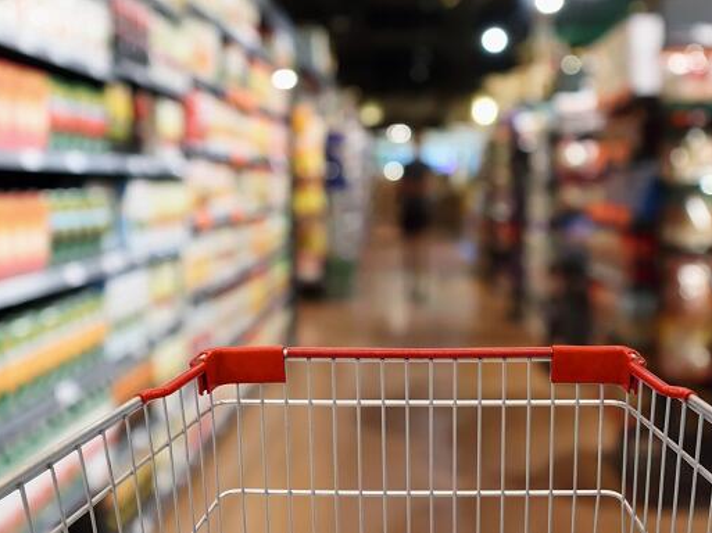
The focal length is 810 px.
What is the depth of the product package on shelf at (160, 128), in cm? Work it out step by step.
Edge pixels: (160, 97), (160, 155)
True size ≈ 26.3 cm
Size in the image = 155 - 97 = 58 px
Distance from the camera = focal length × true size / size in the image = 810 × 26.3 / 58 = 367.3 cm
